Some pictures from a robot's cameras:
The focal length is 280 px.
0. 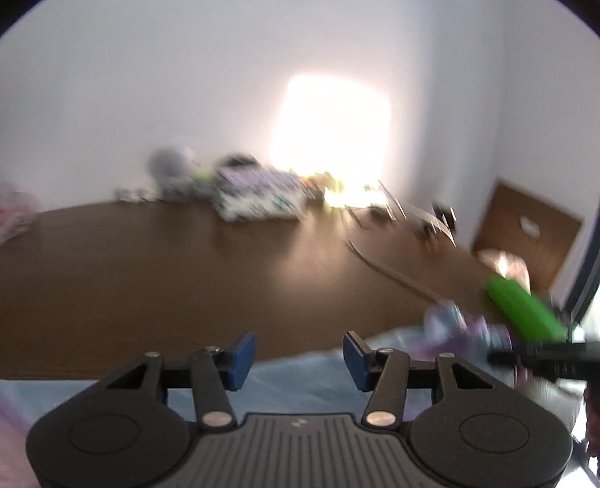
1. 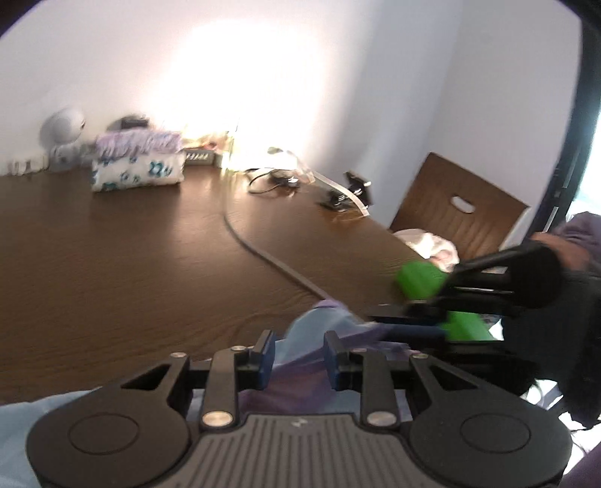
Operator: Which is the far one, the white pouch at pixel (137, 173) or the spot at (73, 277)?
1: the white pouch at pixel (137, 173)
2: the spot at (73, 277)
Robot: 1
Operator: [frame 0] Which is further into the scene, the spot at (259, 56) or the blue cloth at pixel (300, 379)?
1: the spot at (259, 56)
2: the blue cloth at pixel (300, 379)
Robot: 1
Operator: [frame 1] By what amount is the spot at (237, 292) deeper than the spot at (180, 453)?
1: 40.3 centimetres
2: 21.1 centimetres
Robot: 2
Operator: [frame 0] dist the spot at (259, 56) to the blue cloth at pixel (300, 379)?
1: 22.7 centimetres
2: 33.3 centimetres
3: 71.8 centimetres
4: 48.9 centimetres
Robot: 3
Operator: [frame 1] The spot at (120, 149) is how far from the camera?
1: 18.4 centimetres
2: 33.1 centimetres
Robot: 2
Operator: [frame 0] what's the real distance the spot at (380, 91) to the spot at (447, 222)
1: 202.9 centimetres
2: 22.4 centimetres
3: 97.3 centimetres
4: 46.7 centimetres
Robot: 4
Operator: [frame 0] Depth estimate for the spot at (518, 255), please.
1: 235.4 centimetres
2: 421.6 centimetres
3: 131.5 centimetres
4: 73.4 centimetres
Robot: 4
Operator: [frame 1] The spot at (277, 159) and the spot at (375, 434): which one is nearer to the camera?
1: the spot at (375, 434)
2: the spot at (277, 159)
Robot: 1
